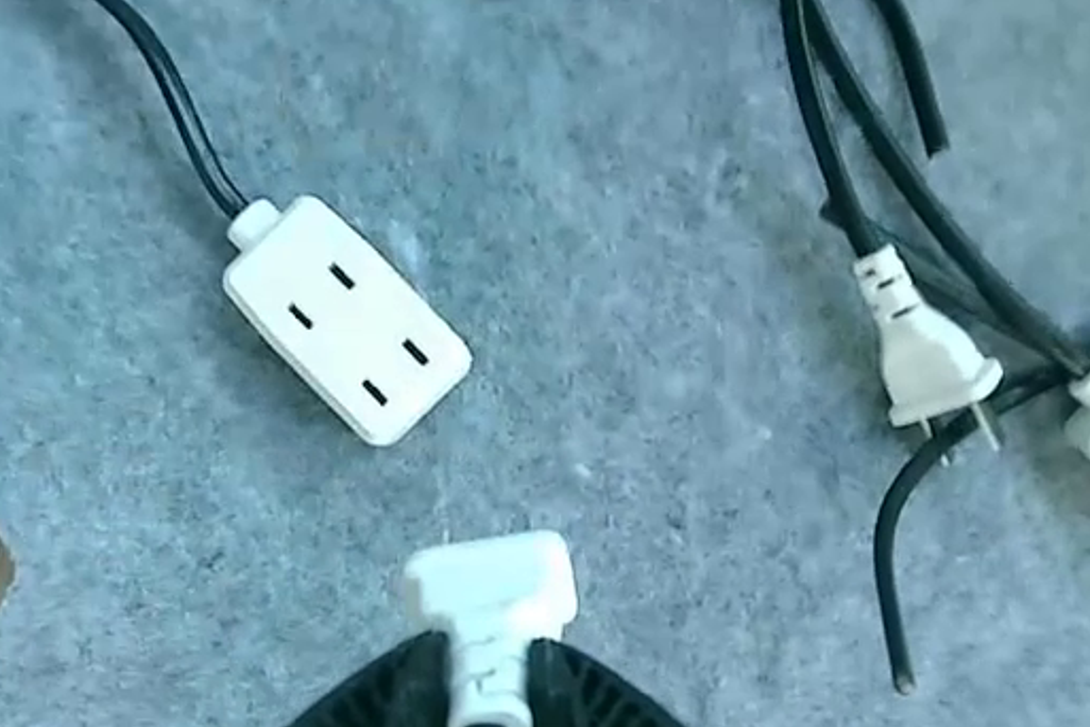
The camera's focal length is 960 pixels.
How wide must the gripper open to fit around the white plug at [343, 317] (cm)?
roughly 2.9 cm
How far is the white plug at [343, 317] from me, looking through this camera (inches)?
roughly 7.8 in
